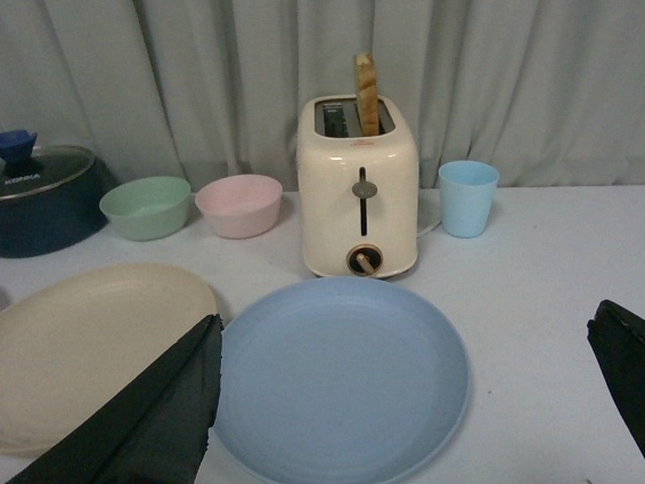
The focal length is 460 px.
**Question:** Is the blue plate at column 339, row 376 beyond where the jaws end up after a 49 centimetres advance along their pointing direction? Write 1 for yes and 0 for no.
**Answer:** 0

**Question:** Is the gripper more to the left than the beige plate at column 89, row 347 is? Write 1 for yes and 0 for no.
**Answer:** 0

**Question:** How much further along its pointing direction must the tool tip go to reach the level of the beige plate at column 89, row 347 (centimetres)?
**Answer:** 23.9

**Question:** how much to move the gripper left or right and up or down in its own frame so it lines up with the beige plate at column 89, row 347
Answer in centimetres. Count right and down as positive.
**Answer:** (-26.5, 26.2)

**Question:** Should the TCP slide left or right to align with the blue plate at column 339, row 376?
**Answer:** left

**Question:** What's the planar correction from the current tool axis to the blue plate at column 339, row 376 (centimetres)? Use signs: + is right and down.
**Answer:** (-2.0, 25.7)

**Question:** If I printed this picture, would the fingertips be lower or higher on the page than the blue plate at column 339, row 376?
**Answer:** higher

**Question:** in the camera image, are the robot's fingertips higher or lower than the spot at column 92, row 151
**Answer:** lower

